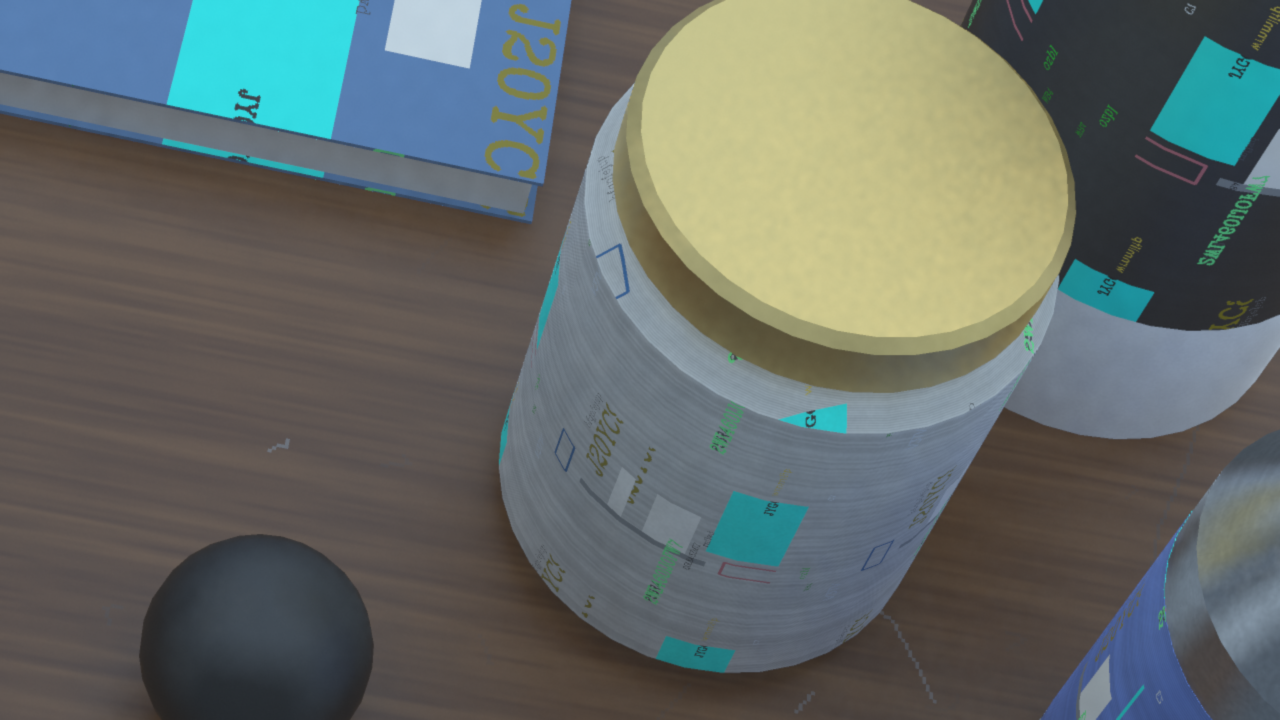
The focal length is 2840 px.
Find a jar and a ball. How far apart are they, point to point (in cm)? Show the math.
Jar: pixel (781, 325), depth ≈ 43.8 cm
Ball: pixel (256, 635), depth ≈ 46.8 cm
Gap across the image ≈ 9.9 cm
Depth gap = 46.8 - 43.8 = 3.0 cm
Total distance = sqrt(gap across the image^2 + depth gap^2) = sqrt(9.9^2 + 3.0^2) = 10.3 cm
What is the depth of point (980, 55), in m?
0.47
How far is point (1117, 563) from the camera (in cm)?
55.9
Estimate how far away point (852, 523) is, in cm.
47.9
